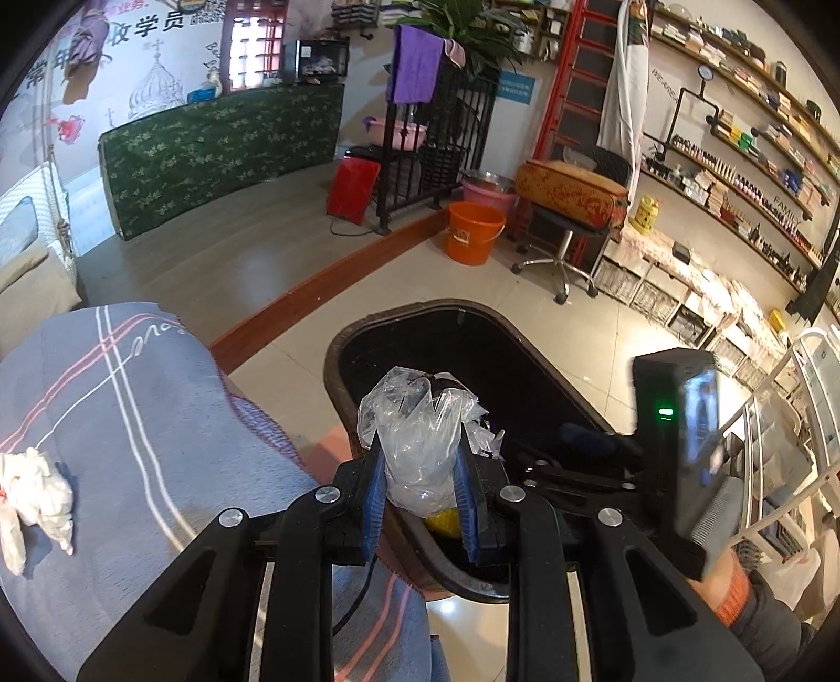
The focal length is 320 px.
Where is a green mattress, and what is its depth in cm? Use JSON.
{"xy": [221, 152], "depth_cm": 145.6}
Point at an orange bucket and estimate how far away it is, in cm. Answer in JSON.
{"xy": [475, 234], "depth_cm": 143.1}
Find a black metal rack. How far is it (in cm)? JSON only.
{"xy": [436, 137], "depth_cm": 153.9}
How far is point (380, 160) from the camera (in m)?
1.259
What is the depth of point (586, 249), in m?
1.596
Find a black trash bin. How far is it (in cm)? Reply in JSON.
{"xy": [368, 326], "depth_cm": 31.8}
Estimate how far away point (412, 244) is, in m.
1.605
